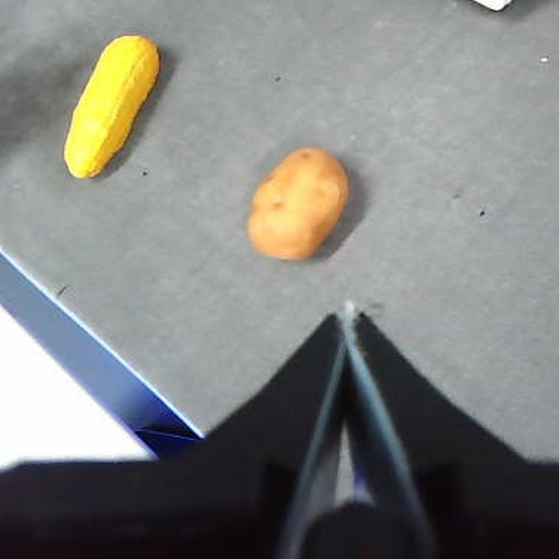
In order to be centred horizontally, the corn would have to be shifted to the right.
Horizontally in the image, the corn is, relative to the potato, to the left.
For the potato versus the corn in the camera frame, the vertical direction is down.
